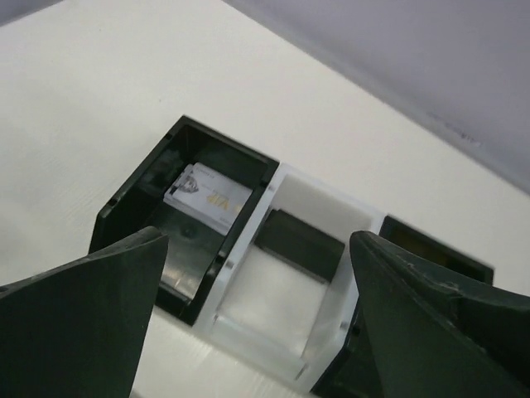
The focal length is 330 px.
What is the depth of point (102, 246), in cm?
30.7
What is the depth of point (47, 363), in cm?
6.8
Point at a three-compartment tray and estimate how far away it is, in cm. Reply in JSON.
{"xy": [248, 217], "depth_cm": 31.2}
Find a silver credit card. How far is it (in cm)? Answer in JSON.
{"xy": [209, 197], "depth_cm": 38.5}
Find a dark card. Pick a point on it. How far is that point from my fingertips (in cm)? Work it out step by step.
Where the fingertips would meet: pixel (257, 237), depth: about 14.9 cm
Dark card: pixel (298, 243), depth: about 37.6 cm
Ahead = object depth - fingertip depth = 37.6 - 14.9 = 22.7 cm
Right of the fingertips: about 4.4 cm
Down from the fingertips: about 3.5 cm
Distance = sqrt(ahead^2 + right^2 + down^2) = sqrt(22.7^2 + 4.4^2 + 3.5^2) = 23.4 cm
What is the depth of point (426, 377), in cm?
8.2
